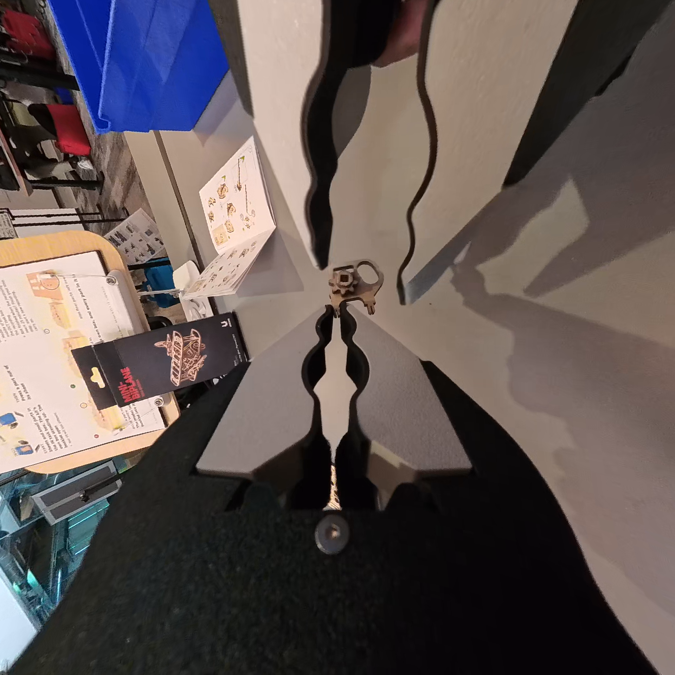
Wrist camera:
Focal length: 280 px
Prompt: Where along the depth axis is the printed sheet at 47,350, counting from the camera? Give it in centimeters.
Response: 40.9 centimeters

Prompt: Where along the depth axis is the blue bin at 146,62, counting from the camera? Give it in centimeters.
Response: 23.9 centimeters

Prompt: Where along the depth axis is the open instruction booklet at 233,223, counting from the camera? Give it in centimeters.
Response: 36.0 centimeters

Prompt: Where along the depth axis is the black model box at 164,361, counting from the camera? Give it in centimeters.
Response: 41.4 centimeters

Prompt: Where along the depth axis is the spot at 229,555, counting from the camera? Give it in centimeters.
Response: 4.7 centimeters

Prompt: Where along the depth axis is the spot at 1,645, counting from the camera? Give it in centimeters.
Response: 338.6 centimeters

